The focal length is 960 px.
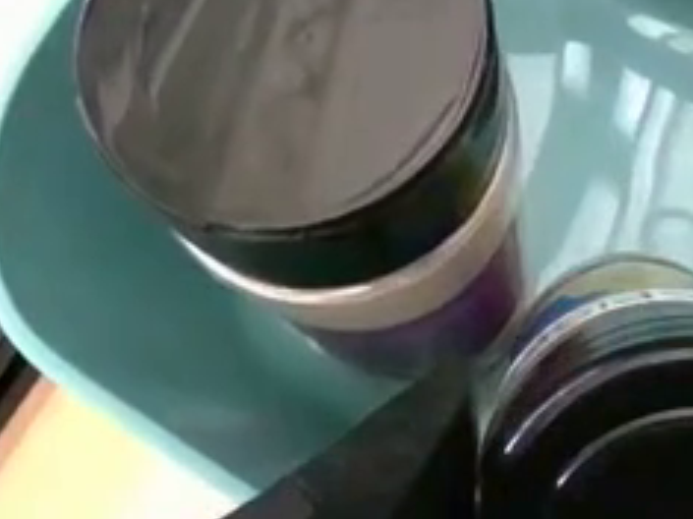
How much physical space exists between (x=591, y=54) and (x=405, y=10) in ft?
0.408

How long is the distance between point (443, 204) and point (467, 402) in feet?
0.086

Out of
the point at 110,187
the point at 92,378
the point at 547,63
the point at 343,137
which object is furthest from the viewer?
the point at 547,63

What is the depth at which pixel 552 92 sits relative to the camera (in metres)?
0.217

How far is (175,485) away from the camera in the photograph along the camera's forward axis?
0.211 m

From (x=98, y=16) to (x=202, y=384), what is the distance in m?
0.067

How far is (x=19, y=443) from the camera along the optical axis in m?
0.220

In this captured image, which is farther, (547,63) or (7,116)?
(547,63)

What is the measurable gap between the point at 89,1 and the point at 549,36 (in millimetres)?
133

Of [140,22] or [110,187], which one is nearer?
[140,22]

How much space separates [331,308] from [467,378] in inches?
1.11

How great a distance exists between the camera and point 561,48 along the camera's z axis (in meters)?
0.219

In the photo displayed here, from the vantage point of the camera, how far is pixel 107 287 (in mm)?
158

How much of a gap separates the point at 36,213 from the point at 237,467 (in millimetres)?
48

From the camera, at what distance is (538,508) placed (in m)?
0.080

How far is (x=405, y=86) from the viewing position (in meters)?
0.104

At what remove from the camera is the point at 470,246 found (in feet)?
0.402

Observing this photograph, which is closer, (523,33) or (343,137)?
(343,137)

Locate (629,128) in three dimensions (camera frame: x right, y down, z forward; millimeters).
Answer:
(65, -30, 212)

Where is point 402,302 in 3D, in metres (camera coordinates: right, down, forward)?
(0.008, 0.005, 0.125)

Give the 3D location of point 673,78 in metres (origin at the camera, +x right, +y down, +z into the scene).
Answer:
(0.076, -0.043, 0.213)

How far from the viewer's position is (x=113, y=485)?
0.214m

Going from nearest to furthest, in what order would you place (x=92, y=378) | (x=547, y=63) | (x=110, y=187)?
1. (x=92, y=378)
2. (x=110, y=187)
3. (x=547, y=63)
